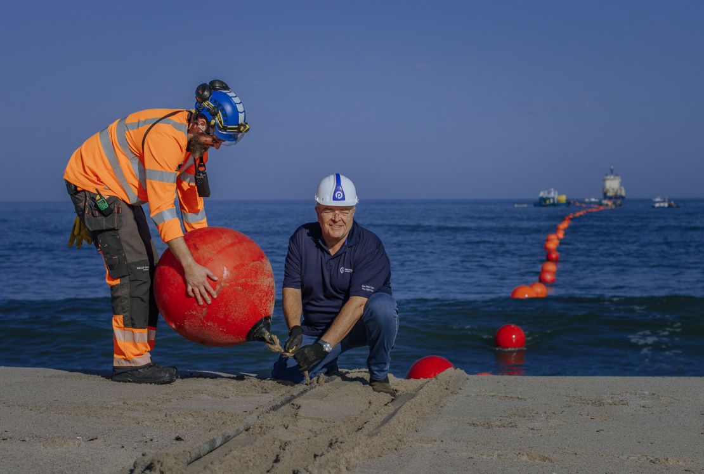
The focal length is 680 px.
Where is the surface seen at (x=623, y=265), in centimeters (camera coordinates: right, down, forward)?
(846, 89, 2103)

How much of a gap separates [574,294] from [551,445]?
37.1ft

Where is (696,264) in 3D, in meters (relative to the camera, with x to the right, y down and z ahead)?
(10.78, 0.87, 21.11)

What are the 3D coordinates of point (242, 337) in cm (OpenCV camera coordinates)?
(-71, 65, 438)

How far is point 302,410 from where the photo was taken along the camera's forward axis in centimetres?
409

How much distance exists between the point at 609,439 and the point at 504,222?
173 feet

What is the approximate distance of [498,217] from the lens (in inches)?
2544

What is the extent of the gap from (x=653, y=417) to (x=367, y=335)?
6.19 ft

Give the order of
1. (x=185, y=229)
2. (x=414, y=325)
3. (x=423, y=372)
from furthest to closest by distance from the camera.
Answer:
(x=414, y=325) → (x=423, y=372) → (x=185, y=229)

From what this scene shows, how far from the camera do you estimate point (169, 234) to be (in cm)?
424

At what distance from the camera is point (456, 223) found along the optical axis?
52031mm

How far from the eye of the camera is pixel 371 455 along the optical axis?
3316 millimetres

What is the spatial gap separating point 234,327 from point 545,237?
34.0 metres

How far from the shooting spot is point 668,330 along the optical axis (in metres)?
10.3

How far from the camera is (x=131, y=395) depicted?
14.8 ft

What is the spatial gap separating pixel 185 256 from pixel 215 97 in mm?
1106

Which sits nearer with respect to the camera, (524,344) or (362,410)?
(362,410)

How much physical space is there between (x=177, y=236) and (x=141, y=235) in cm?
66

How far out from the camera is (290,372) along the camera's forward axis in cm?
502

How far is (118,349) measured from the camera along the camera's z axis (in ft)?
15.9

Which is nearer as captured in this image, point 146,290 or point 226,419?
point 226,419

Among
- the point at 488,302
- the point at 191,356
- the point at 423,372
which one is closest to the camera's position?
the point at 423,372

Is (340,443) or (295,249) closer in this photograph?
(340,443)
